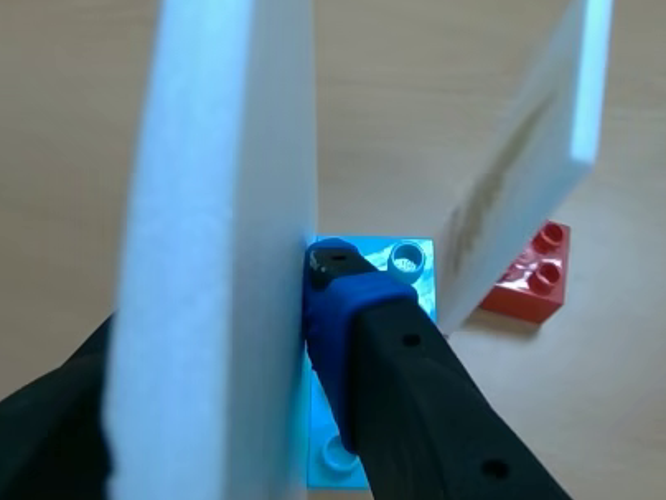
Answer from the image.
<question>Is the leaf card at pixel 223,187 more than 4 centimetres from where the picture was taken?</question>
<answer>yes</answer>
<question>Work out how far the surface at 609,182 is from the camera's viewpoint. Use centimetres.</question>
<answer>27.9 centimetres</answer>
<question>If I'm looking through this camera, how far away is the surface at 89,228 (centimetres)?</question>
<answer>25.2 centimetres</answer>
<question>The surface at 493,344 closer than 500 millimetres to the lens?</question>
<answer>yes</answer>
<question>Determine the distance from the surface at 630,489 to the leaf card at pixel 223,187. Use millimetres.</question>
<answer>211 millimetres</answer>
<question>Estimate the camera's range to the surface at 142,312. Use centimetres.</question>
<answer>6.7 centimetres</answer>
